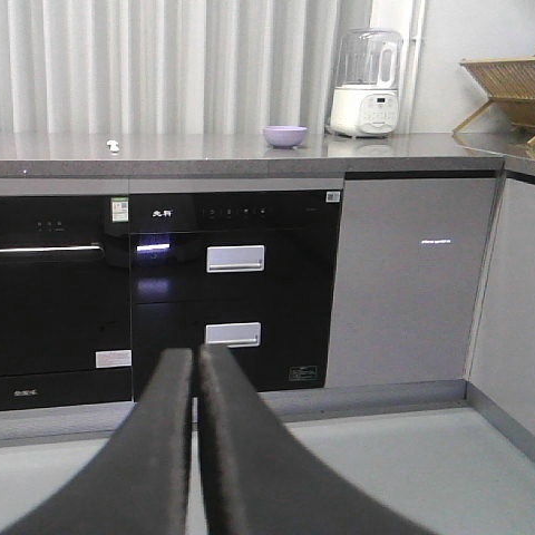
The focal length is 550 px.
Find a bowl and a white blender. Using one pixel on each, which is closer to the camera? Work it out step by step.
Bowl: at (282, 136), depth ~ 158.9 cm
White blender: at (366, 105), depth ~ 186.0 cm
Comparison: 158.9 < 186.0
Closer to the camera: bowl
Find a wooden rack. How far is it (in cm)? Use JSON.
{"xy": [522, 86], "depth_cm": 185.4}
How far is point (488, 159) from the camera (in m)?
1.529
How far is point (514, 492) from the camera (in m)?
1.419
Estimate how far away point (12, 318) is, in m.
1.456
